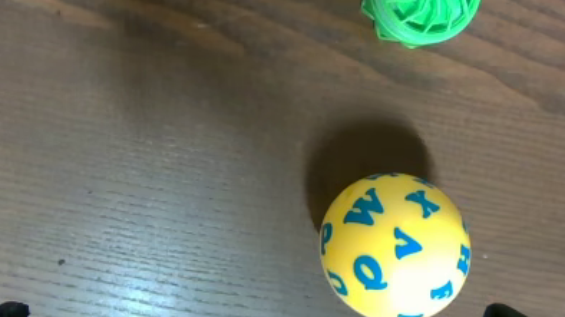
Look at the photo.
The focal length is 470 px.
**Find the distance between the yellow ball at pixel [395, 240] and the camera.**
I'd say 18.2 centimetres.

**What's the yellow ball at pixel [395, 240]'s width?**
6.1 centimetres

